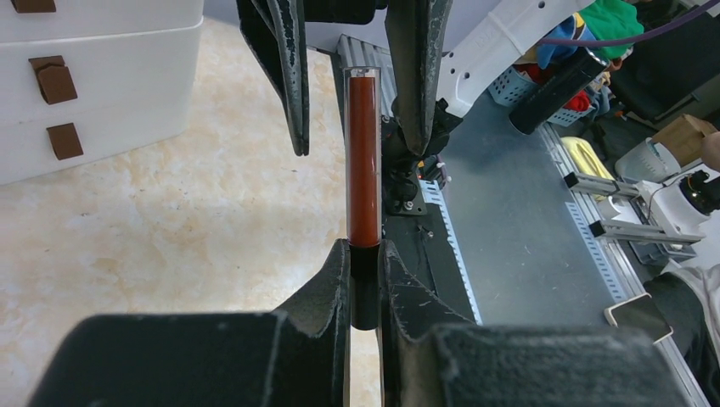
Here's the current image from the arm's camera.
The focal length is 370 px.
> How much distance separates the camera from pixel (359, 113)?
12.8 centimetres
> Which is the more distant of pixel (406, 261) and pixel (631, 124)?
pixel (631, 124)
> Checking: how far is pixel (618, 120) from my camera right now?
361.9 centimetres
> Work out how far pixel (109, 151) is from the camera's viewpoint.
38.6 centimetres
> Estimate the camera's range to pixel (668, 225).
88.4 centimetres
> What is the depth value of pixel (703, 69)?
246.6 centimetres
